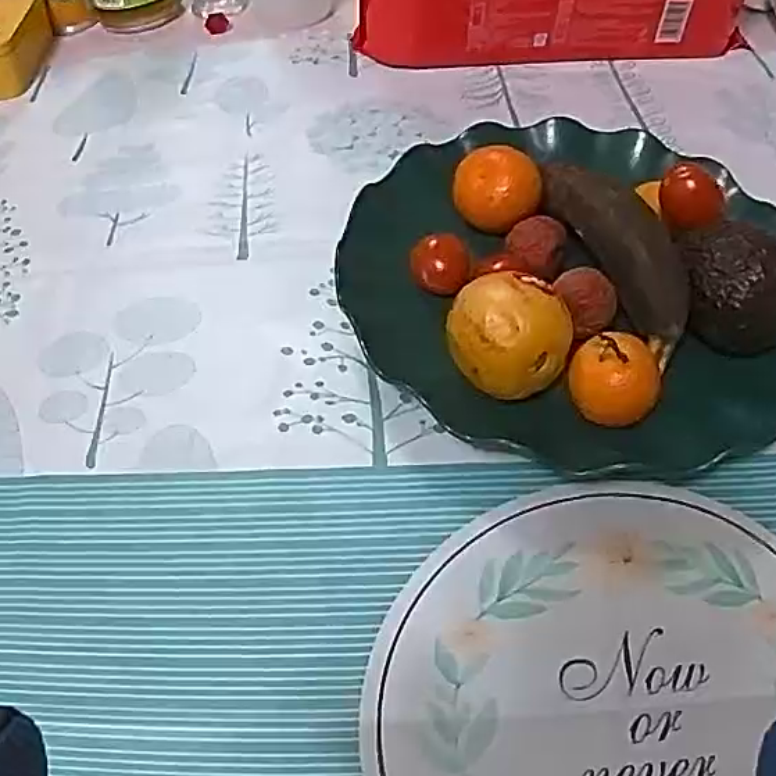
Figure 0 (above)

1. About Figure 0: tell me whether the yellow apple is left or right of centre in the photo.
right
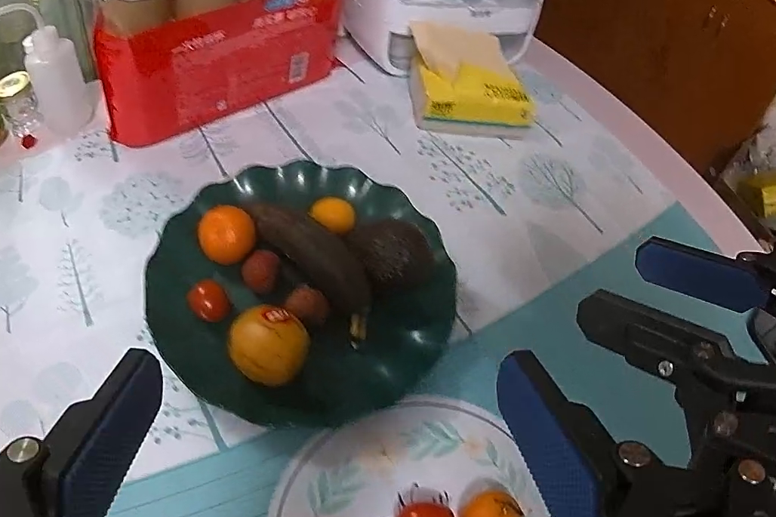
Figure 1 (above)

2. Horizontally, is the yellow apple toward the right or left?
left
